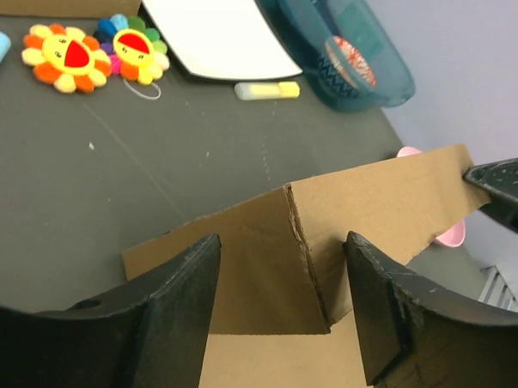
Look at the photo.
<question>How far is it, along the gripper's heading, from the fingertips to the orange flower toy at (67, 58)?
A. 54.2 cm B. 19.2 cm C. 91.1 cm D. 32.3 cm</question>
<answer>B.</answer>
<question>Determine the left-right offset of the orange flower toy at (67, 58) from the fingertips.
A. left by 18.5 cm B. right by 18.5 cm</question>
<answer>A.</answer>
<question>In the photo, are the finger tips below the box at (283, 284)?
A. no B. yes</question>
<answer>A.</answer>
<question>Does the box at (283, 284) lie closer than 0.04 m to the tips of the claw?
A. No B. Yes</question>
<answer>B.</answer>
